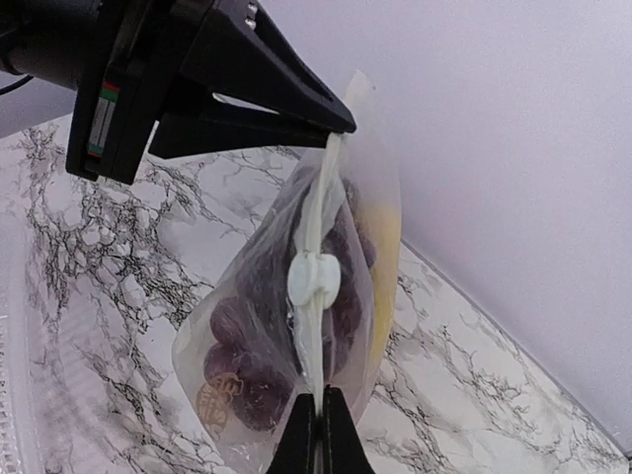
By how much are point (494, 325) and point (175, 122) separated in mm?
476

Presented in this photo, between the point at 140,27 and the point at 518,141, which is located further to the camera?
the point at 518,141

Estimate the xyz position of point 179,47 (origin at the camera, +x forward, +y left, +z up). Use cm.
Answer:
(7.7, 3.4, 4.9)

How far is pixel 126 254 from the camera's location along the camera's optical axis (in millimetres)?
335

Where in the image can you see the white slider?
(313, 278)

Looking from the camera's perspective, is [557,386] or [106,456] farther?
[557,386]

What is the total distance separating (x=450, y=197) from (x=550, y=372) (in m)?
0.32

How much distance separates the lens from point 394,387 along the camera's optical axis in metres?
0.32

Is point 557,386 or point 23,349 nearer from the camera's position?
point 23,349

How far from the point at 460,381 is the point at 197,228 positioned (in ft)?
1.18

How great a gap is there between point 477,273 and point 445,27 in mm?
335

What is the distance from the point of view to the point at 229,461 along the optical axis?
0.23 metres

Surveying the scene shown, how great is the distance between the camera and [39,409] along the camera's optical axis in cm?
20.0

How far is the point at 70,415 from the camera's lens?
0.21 m

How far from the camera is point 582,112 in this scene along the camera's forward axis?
0.28m

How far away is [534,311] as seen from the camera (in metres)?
0.40

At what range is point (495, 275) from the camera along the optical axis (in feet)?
1.40

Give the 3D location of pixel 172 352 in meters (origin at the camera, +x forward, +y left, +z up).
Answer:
(0.279, 0.122, -0.107)
